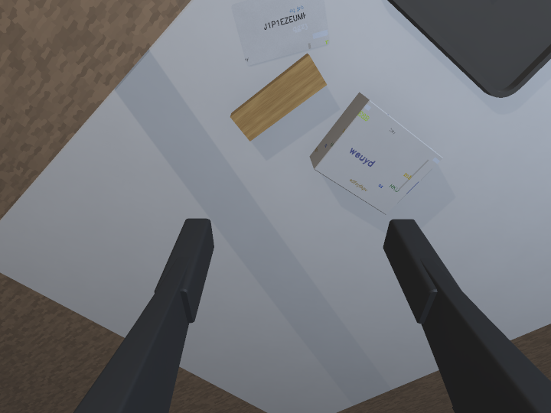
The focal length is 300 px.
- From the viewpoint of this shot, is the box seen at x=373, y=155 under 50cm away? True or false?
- True.
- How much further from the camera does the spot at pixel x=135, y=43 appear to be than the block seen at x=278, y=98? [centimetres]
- Around 56.0cm.
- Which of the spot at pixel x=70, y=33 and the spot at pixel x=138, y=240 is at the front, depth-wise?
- The spot at pixel x=138, y=240.
